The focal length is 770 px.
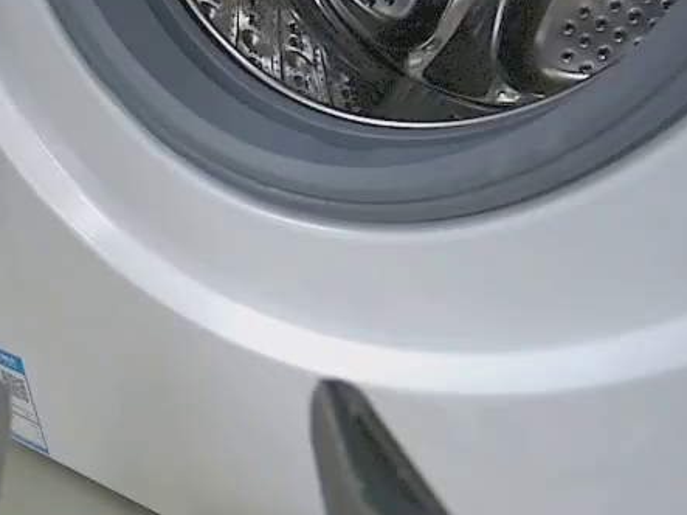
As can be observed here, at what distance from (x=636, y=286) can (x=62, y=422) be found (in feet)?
1.309

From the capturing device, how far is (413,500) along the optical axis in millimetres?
86

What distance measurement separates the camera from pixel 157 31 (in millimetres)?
411

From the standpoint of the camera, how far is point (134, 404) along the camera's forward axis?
0.486 metres

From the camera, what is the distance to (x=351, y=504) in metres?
0.087

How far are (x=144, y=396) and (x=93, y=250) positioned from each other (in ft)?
0.351

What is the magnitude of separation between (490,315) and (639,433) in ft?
0.247

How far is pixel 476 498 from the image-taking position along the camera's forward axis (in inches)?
15.50

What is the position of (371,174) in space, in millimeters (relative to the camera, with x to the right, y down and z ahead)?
(10, -36, 358)

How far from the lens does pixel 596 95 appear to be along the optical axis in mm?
305

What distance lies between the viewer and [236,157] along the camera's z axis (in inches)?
15.15

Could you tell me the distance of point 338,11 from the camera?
0.730 metres

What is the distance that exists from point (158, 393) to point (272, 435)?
0.083 metres

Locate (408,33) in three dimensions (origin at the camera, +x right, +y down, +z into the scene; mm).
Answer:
(50, -191, 717)

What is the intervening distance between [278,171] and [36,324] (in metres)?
0.228

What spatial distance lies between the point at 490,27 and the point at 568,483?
434 millimetres

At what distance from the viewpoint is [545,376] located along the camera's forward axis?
1.153ft

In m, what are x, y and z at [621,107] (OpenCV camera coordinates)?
(0.093, -0.050, 0.304)
